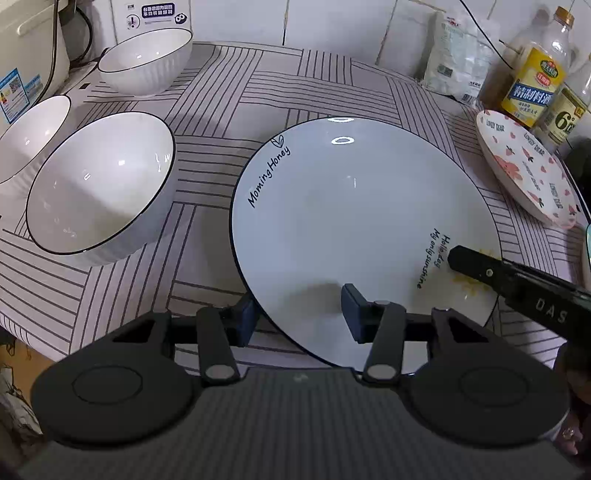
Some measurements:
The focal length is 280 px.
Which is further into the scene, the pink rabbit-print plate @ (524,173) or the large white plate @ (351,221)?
the pink rabbit-print plate

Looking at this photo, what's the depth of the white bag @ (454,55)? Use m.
0.259 m

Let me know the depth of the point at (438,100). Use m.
0.307 m

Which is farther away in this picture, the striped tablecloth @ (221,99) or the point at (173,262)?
the striped tablecloth @ (221,99)

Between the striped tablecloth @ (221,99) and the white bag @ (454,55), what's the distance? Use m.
0.306 m

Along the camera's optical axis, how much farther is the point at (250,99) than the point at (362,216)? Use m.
0.080 m

